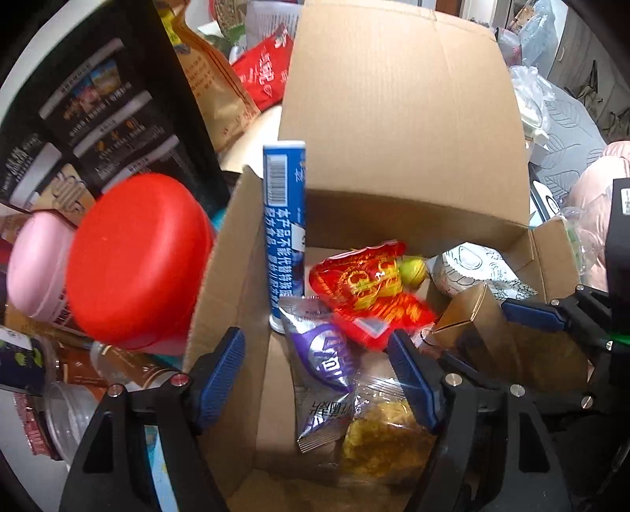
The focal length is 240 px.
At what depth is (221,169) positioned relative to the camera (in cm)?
21.6

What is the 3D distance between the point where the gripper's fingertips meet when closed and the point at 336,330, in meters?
0.039

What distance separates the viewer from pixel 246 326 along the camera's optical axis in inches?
6.02

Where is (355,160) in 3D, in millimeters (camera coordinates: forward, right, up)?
(162, 30, 76)

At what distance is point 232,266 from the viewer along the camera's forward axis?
0.426 feet

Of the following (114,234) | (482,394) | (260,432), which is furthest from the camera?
(260,432)

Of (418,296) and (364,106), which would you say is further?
(418,296)

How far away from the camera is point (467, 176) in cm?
15.4

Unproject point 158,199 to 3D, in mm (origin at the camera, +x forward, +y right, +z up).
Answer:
(97, -75, 32)

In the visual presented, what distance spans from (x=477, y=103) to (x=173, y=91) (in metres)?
0.250

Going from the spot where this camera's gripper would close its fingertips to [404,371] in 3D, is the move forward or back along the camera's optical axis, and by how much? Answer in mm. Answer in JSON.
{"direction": "back", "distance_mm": 41}

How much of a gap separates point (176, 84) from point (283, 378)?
0.834 feet

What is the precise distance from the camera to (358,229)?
0.684ft

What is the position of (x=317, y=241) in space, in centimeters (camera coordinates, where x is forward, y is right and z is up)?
(23.5, 0.3, 2.4)

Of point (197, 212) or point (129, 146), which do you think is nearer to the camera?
point (197, 212)

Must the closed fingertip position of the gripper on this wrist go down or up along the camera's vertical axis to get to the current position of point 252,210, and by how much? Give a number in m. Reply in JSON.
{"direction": "up", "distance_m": 0.070}

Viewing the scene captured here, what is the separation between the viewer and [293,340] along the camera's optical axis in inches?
6.32

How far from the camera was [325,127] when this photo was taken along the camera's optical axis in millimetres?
160

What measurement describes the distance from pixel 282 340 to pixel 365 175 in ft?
0.512

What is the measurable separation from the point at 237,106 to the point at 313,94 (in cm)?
9.5

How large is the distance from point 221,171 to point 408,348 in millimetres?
225

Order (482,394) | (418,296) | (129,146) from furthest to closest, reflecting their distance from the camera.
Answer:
(418,296) > (129,146) > (482,394)

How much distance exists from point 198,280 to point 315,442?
142 millimetres

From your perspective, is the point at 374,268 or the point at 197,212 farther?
the point at 374,268

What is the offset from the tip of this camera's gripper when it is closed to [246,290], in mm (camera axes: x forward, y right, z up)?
(18, -43, 19)

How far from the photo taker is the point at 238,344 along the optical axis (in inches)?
4.14

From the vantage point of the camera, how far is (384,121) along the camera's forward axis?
0.509 feet
